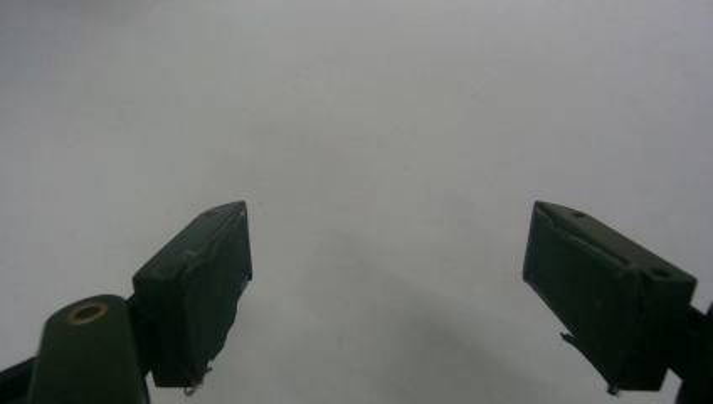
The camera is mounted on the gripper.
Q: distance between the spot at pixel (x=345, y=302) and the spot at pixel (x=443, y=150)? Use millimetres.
Roughly 84 millimetres.
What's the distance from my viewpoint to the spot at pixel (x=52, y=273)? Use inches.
Approximately 4.9 inches.
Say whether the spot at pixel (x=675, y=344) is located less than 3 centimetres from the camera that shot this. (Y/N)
N
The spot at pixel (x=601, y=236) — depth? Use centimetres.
It's roughly 7.6 centimetres from the lens.
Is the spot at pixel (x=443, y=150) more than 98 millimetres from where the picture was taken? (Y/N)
Y
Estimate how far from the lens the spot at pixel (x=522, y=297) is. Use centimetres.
Estimated at 13.5 centimetres.
